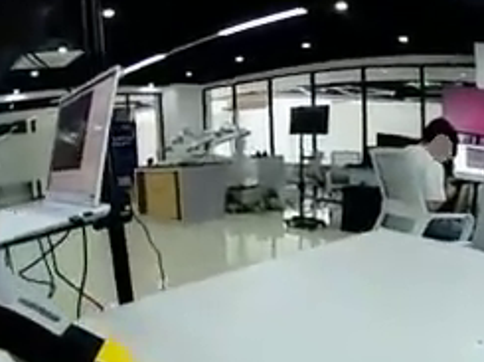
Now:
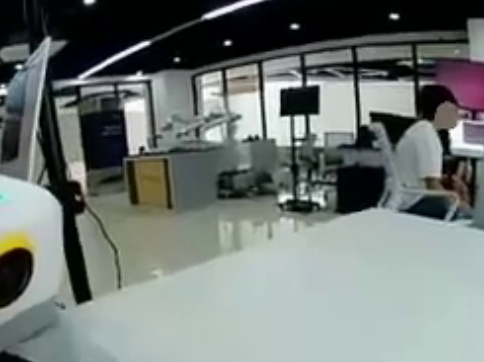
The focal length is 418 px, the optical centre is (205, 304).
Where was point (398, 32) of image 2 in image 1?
[406, 54]
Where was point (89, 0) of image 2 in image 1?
[109, 13]
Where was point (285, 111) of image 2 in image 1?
[294, 129]
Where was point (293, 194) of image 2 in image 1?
[299, 211]
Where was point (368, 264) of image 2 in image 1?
[380, 277]
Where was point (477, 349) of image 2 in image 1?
[469, 344]
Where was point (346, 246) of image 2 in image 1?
[352, 263]
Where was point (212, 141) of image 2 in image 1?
[221, 156]
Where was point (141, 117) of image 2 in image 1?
[151, 129]
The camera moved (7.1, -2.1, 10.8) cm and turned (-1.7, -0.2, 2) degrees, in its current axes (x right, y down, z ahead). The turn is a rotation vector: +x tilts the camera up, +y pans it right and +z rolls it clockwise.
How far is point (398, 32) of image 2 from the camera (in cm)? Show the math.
Match in image 1: (406, 54)
Lens distortion: too large to triangulate
Estimated depth ≈ 406.1 cm
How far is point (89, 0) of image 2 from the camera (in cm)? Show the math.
Match in image 1: (109, 13)
Lens distortion: too large to triangulate
Estimated depth ≈ 352.9 cm
